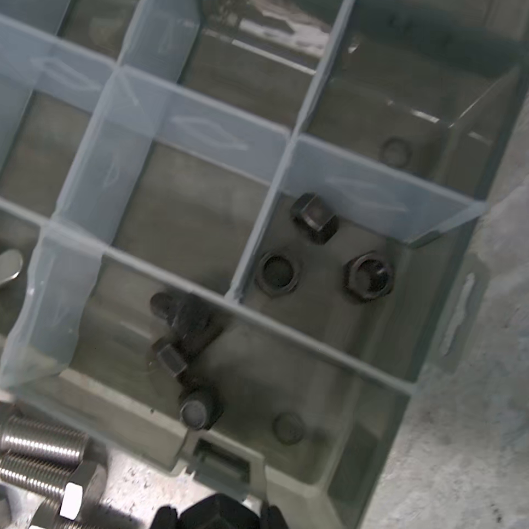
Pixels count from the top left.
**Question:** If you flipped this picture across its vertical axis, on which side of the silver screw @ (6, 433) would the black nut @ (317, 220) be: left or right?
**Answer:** left

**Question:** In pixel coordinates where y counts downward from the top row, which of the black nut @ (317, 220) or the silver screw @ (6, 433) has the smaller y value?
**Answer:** the black nut

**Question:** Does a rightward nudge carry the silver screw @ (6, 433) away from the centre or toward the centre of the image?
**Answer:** toward the centre

